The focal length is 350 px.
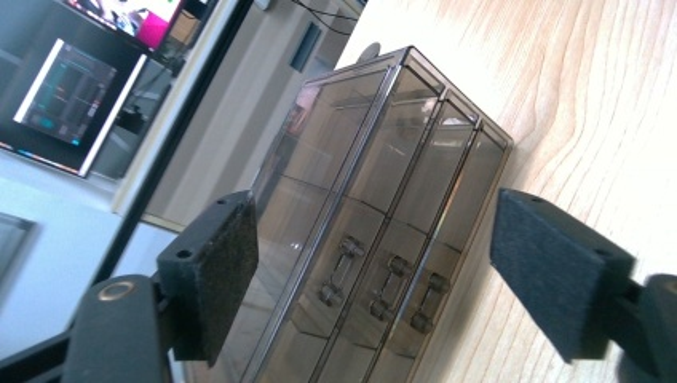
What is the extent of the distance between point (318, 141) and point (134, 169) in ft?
3.832

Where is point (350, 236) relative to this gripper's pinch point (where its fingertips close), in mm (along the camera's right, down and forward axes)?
(-4, 16, 63)

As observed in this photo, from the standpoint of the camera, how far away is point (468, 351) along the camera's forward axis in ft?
0.642

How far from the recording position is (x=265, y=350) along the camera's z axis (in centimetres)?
16.5

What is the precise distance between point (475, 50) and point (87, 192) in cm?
145.7

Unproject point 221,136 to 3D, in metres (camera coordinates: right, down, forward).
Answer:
(-0.465, -0.218, 1.367)

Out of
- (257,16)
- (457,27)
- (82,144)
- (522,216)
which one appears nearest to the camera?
(522,216)

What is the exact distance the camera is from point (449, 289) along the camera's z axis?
21.7cm

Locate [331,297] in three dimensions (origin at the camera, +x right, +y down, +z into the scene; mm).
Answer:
(-4, 54, 176)

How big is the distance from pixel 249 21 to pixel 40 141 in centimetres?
98.9

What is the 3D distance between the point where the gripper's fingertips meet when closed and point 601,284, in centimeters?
6.4

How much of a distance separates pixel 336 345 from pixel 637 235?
6.03 inches

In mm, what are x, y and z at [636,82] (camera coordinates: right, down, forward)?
(159, -59, 184)

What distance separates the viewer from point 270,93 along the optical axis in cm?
143.5

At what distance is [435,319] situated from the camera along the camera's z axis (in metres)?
0.211

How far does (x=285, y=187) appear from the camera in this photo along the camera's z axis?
0.233 meters

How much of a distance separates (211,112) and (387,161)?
1305mm

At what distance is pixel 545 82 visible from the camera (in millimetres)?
227

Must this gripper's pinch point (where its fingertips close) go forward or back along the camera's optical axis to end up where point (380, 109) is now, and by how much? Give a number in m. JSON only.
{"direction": "forward", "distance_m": 0.060}

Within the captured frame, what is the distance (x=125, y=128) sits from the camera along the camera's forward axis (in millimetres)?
1598

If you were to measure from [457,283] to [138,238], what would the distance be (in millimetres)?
1278

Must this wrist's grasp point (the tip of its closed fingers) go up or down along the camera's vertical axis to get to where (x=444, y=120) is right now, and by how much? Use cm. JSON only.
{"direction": "up", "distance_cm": 4.8}

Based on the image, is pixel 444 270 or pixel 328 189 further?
pixel 444 270

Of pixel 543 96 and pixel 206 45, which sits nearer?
pixel 543 96

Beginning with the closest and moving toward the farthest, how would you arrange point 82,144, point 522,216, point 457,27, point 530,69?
point 522,216
point 530,69
point 457,27
point 82,144

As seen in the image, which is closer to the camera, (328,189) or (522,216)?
(522,216)

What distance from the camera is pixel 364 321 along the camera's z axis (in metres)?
0.188
